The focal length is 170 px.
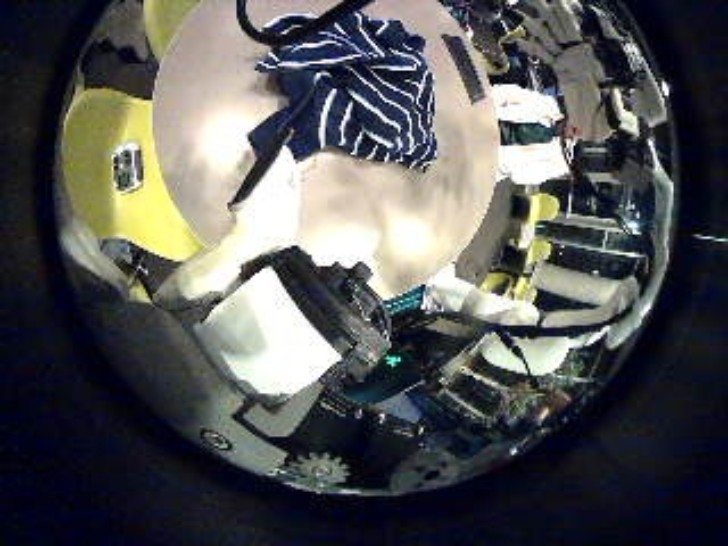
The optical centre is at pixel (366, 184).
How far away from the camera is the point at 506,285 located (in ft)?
6.479

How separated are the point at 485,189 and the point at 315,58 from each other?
555 mm

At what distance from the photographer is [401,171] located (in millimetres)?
310

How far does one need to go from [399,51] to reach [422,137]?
18.6cm

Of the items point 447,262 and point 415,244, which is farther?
point 447,262

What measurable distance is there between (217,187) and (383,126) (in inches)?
8.97

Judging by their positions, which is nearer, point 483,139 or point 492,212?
point 483,139

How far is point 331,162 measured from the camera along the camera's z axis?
0.814ft

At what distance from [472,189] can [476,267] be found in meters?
2.199

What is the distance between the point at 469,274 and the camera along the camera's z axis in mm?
1850

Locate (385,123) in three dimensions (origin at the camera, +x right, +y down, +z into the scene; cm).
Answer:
(2.3, -7.4, 20.5)

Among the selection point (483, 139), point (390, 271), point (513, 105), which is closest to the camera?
point (390, 271)

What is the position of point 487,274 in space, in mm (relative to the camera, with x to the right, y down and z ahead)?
(1901, 1411, 2138)

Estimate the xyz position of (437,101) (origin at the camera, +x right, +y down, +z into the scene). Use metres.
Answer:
(0.164, -0.191, 0.354)

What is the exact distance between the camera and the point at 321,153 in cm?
24.1

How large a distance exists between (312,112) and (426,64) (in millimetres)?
314

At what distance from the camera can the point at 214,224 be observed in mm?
175

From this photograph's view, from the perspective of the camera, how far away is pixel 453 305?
1.225 ft

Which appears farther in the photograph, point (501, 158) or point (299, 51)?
point (501, 158)

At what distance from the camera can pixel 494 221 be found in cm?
206.0

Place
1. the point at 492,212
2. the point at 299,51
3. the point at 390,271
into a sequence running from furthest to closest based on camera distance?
the point at 492,212 → the point at 390,271 → the point at 299,51

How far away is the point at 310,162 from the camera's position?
0.759ft

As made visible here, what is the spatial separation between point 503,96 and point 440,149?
766 mm
